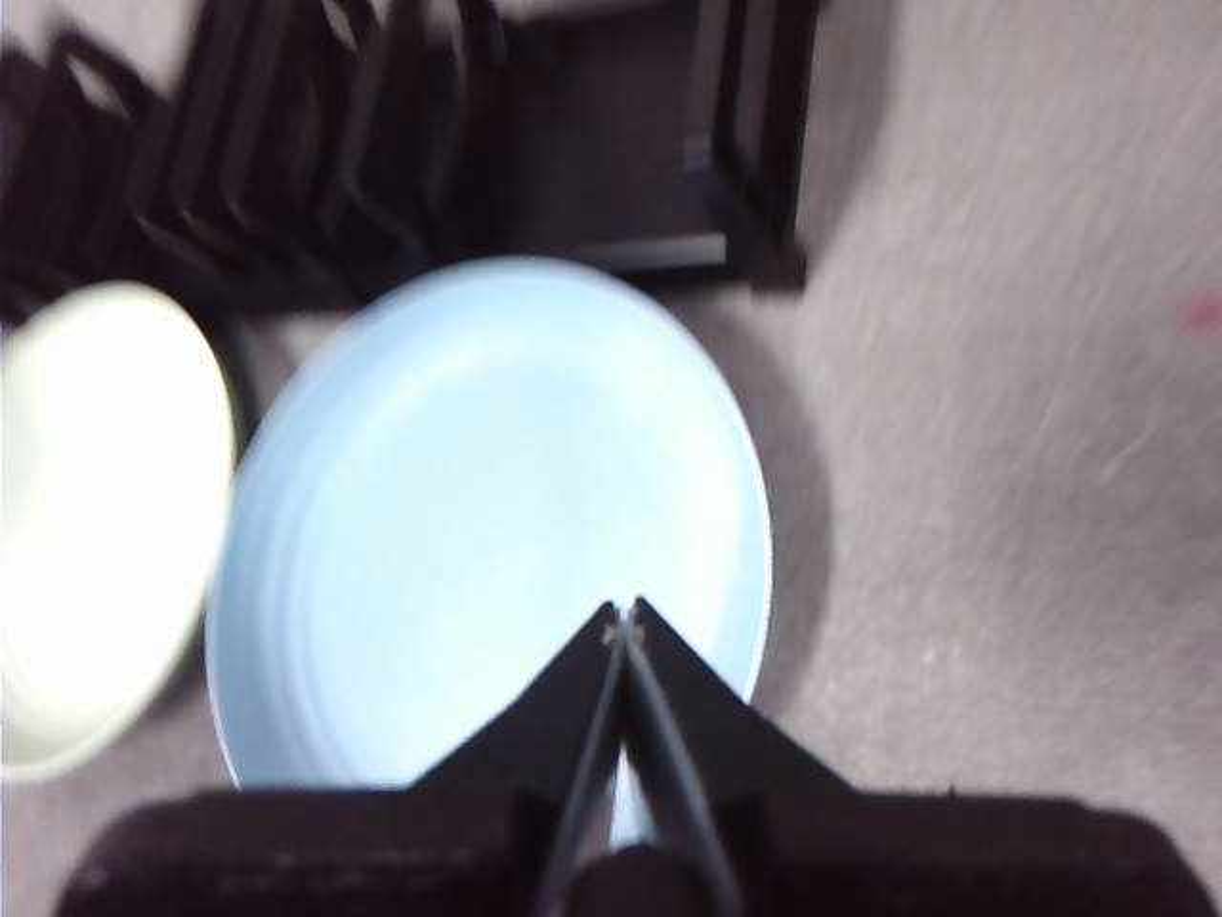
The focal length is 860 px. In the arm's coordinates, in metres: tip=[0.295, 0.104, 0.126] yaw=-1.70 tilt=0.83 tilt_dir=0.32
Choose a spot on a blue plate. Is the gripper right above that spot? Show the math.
Blue plate: at (487, 516)
Spot straight below the gripper: (805, 689)
Error right in the picture ≈ -0.106 m
Error up in the picture ≈ 0.061 m
Picture right, in the arm's axes = (cos(yaw), sin(yaw)) = (cos(-1.70), sin(-1.70)) = (-0.129, -0.992)
Picture up, in the arm's axes = (-sin(yaw), cos(yaw)) = (0.992, -0.129)
Move = error right · picture right + error up · picture up = -0.106 · (-0.129, -0.992) + 0.061 · (0.992, -0.129) = (0.074, 0.097) m
Goal = tip + move = (0.295, 0.104) + (0.074, 0.097) = (0.369, 0.201) m
Length of the move = √(0.074² + 0.097²) = 0.122 m
Lined up (within 0.02 m)? 0.122 ≥ 0.02, so no
